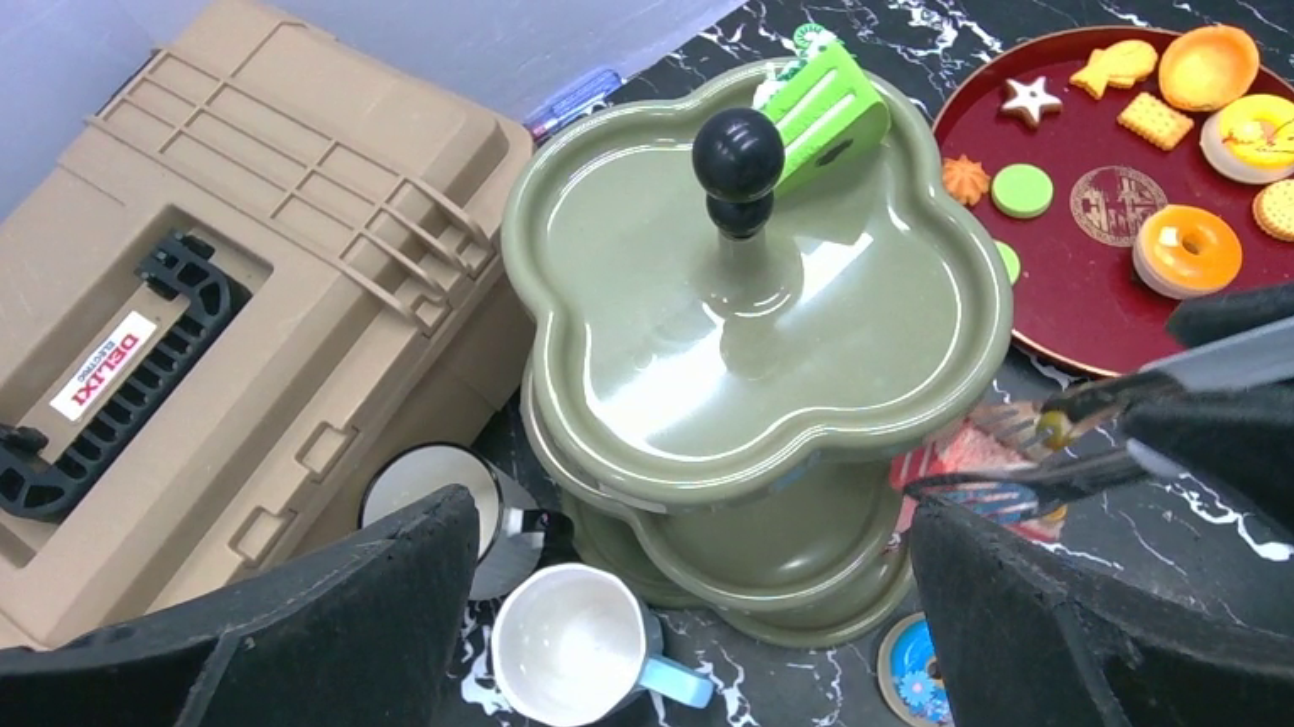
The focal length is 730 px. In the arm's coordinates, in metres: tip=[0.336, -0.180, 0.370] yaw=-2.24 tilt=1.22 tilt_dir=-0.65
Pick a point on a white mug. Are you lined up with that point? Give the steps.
White mug: pixel (575, 646)
Where the gripper would land, going straight down: (730, 598)
Gap right in the image ≈ -0.085 m
Gap up in the image ≈ -0.020 m
Image right, in the arm's axes = (cos(yaw), sin(yaw)) = (cos(-2.24), sin(-2.24)) = (-0.620, -0.784)
Image up, in the arm's axes = (-sin(yaw), cos(yaw)) = (0.784, -0.620)
Move = gap right · image right + gap up · image up = -0.085 · (-0.620, -0.784) + (-0.020) · (0.784, -0.620) = (0.037, 0.079) m
Target = tip + move = (0.336, -0.180) + (0.037, 0.079) = (0.373, -0.101) m
Length of the move = √(0.037² + 0.079²) = 0.087 m
Lined up (within 0.02 m)? 0.087 ≥ 0.02, so no
